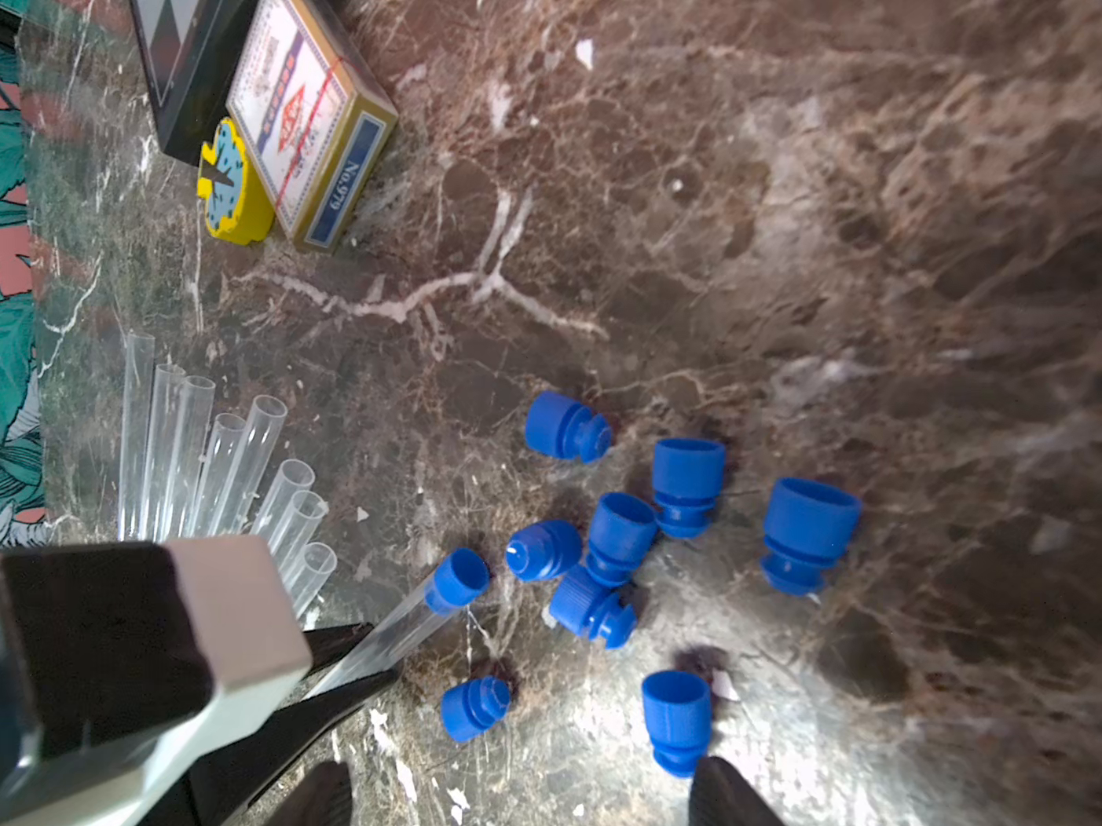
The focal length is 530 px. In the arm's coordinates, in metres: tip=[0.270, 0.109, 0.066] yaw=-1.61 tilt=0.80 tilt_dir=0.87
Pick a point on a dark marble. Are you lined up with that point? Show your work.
Dark marble: pixel (872, 240)
Spot straight below the gripper: (631, 705)
Offset right in the image ≈ 0.048 m
Offset up in the image ≈ 0.097 m
Image right, in the arm's axes = (cos(yaw), sin(yaw)) = (cos(-1.61), sin(-1.61)) = (-0.039, -0.999)
Image up, in the arm's axes = (-sin(yaw), cos(yaw)) = (0.999, -0.039)
Move = offset right × image right + offset up × image up = 0.048 × (-0.039, -0.999) + 0.097 × (0.999, -0.039) = (0.095, -0.052) m
New position = tip + move = (0.270, 0.109) + (0.095, -0.052) = (0.365, 0.057) m
Length of the move = √(0.095² + (-0.052)²) = 0.108 m
Lined up (within 0.02 m)? 0.108 ≥ 0.02, so no
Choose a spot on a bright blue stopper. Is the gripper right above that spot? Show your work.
Bright blue stopper: pixel (688, 459)
Spot straight below the gripper: (631, 705)
Offset right in the image ≈ 0.016 m
Offset up in the image ≈ 0.057 m
Image right, in the arm's axes = (cos(yaw), sin(yaw)) = (cos(-1.61), sin(-1.61)) = (-0.039, -0.999)
Image up, in the arm's axes = (-sin(yaw), cos(yaw)) = (0.999, -0.039)
Move = offset right × image right + offset up × image up = 0.016 × (-0.039, -0.999) + 0.057 × (0.999, -0.039) = (0.056, -0.018) m
New position = tip + move = (0.270, 0.109) + (0.056, -0.018) = (0.326, 0.091) m
Length of the move = √(0.056² + (-0.018)²) = 0.059 m
Lined up (within 0.02 m)? 0.059 ≥ 0.02, so no
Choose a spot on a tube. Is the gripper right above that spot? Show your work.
Tube: pixel (138, 341)
Spot straight below the gripper: (631, 705)
Offset right in the image ≈ -0.377 m
Offset up in the image ≈ 0.141 m
Image right, in the arm's axes = (cos(yaw), sin(yaw)) = (cos(-1.61), sin(-1.61)) = (-0.039, -0.999)
Image up, in the arm's axes = (-sin(yaw), cos(yaw)) = (0.999, -0.039)
Move = offset right × image right + offset up × image up = -0.377 × (-0.039, -0.999) + 0.141 × (0.999, -0.039) = (0.156, 0.371) m
New position = tip + move = (0.270, 0.109) + (0.156, 0.371) = (0.426, 0.480) m
Length of the move = √(0.156² + 0.371²) = 0.402 m
Lined up (within 0.02 m)? 0.402 ≥ 0.02, so no
